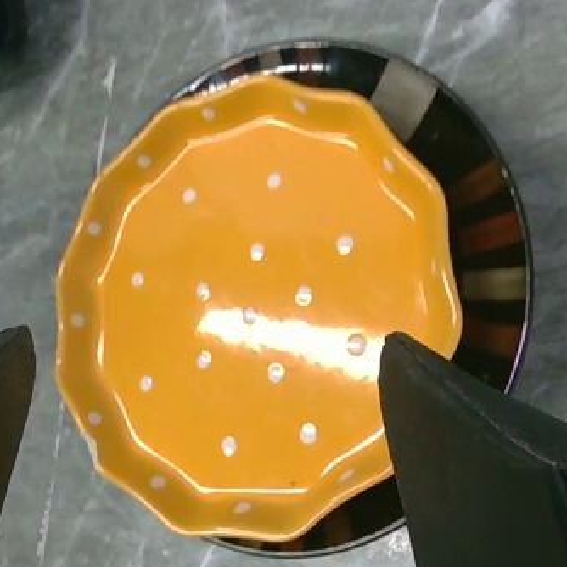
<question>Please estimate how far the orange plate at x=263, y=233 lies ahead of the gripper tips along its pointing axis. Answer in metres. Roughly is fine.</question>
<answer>0.12 m</answer>
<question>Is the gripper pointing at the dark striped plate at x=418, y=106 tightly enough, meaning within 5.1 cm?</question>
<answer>nope</answer>
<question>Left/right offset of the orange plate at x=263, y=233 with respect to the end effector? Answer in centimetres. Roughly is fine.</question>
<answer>right: 2 cm</answer>
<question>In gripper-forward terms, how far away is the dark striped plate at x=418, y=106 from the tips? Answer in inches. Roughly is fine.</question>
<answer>5 in</answer>
